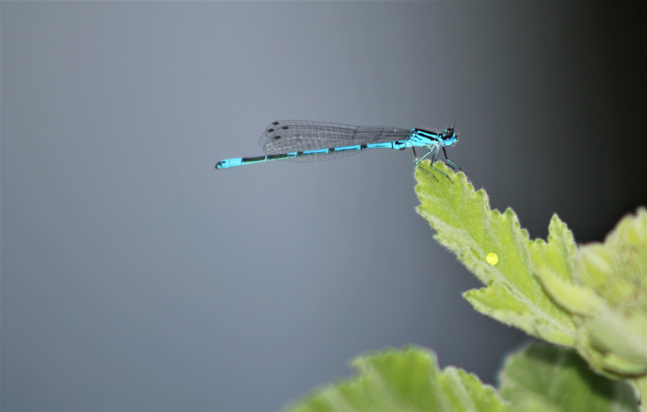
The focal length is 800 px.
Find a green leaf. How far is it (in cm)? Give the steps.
Position in the image: (510, 250)
Edge pixels: (421, 171), (575, 339)
Size in the image = sqrt((575 - 421)^2 + (339 - 171)^2) = 228 px
Actual size ≈ 3.1 cm
Depth = focal length * actual size / size in the image = 800 * 3.1 / 228 = 10.9 cm
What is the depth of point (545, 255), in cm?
10.9
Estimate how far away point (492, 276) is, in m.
0.11
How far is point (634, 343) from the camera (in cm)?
9.9
